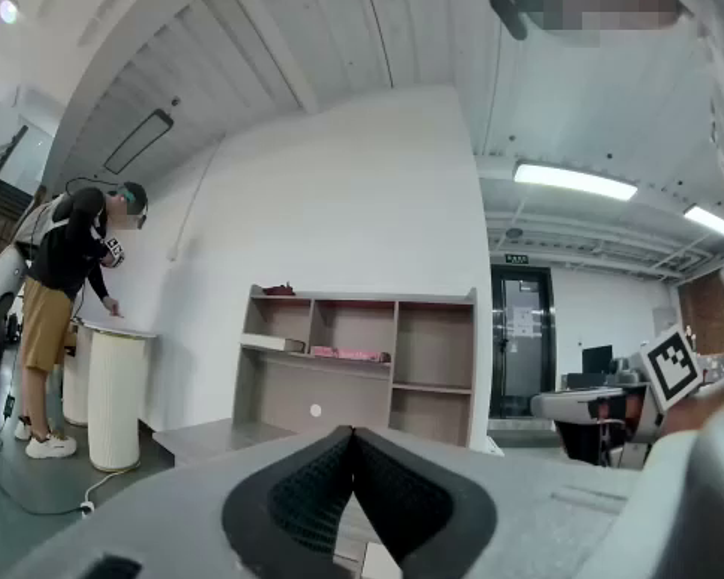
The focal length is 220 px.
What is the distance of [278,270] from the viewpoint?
109.0cm

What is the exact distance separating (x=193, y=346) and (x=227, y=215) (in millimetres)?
860

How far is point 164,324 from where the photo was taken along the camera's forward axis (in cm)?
120.3

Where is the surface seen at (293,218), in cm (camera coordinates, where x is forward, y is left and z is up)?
(117.3, 36.5, 38.8)

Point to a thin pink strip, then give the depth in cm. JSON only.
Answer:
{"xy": [339, 354], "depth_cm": 71.3}

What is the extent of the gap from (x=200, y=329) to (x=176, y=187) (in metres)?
1.563

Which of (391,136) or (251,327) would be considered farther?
(391,136)

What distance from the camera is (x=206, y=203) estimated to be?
4.728 ft

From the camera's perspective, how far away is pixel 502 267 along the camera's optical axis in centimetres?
332.8

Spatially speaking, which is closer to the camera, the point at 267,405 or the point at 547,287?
the point at 267,405

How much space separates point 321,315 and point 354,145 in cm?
104.4

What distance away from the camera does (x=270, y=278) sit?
42.81 inches

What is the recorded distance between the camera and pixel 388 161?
1.155 meters

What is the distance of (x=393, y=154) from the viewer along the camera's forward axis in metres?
1.166

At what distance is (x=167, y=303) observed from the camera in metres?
1.248

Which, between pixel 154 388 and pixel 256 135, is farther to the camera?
pixel 256 135

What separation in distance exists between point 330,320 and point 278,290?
25.1 cm

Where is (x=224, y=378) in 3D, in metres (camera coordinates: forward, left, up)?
(0.979, 0.706, -0.442)
